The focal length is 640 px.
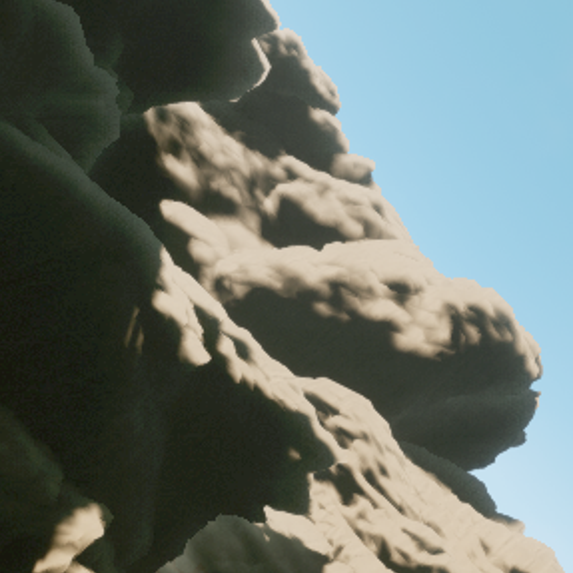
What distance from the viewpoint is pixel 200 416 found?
33866 mm

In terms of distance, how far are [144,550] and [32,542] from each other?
1057 centimetres

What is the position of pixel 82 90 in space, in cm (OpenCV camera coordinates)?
(-1049, -973, 3253)

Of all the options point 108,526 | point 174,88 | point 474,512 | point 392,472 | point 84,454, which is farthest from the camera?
point 474,512

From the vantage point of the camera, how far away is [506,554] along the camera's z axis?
6330 cm

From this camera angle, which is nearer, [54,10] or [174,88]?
[54,10]

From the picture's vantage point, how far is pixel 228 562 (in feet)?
173

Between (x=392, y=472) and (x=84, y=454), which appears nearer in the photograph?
(x=84, y=454)

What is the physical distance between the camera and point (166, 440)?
3138 cm

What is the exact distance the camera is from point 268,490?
118ft

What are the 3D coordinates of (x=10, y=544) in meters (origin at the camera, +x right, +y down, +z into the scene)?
(-8.79, 8.23, 18.64)

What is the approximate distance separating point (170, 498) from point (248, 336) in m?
9.65

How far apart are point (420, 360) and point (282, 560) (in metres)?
38.7

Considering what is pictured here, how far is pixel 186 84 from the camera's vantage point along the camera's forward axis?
5766 cm

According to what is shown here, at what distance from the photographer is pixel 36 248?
1003 inches

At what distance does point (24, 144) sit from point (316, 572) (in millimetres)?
39013

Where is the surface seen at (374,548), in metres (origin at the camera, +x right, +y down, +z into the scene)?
(7.22, 22.44, 53.49)

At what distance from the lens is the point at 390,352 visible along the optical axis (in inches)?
3208

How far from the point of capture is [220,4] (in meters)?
52.8

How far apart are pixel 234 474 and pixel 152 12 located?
35729 mm

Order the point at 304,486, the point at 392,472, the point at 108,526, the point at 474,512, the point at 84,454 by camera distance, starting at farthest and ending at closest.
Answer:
the point at 474,512 > the point at 392,472 > the point at 304,486 > the point at 84,454 > the point at 108,526

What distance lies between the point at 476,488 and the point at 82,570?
218 feet
